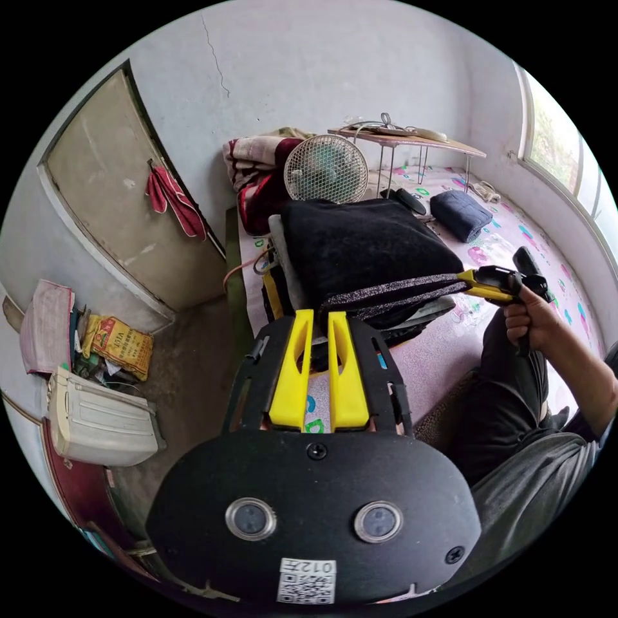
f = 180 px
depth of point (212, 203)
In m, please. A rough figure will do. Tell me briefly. Roughly 1.1 meters from the viewpoint.
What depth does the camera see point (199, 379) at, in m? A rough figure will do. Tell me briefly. Roughly 1.3 meters from the viewpoint.
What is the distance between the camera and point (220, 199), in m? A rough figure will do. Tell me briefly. Estimated at 1.1 meters.
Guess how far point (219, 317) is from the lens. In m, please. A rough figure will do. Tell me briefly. That's 1.6 meters.
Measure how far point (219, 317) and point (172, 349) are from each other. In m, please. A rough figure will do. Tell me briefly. Looks like 0.6 meters.
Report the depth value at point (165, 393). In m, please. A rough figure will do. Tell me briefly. 1.3 meters or so.
